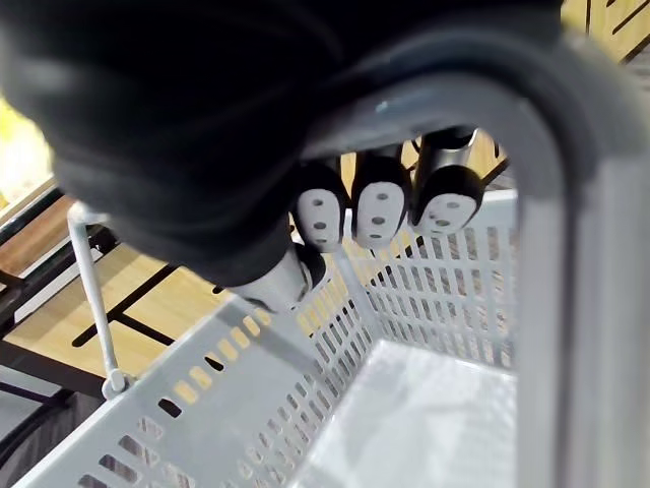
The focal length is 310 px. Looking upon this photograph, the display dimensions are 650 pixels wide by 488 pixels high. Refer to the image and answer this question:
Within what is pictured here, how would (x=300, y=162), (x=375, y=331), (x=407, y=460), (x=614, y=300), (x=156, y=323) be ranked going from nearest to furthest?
(x=614, y=300)
(x=300, y=162)
(x=407, y=460)
(x=375, y=331)
(x=156, y=323)

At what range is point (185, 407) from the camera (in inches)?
8.46

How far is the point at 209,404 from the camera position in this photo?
0.227 m

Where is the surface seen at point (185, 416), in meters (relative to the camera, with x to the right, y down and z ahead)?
(-0.092, 0.112, 0.215)

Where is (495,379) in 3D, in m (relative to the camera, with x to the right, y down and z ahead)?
(0.163, 0.113, 0.281)

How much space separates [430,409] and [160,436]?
8.95 inches

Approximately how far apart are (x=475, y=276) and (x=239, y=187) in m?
0.244

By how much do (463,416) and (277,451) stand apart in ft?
0.547

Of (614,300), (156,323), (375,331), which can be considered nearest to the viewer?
(614,300)

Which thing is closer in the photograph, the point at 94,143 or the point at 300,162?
the point at 94,143

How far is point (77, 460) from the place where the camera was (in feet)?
0.567

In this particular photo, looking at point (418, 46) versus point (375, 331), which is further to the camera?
point (375, 331)

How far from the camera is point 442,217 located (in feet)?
0.342

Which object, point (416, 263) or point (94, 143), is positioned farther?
point (416, 263)

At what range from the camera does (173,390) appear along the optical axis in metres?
0.209

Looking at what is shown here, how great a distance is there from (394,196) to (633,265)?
0.057 metres

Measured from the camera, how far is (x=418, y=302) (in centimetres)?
30.1

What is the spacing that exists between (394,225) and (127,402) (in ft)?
0.643

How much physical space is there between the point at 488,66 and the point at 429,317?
285mm

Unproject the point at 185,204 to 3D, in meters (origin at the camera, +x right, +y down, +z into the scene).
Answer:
(-0.025, -0.010, 0.058)

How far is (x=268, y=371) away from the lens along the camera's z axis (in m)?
0.263

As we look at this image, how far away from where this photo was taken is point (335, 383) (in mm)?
325

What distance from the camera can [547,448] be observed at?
0.052 m
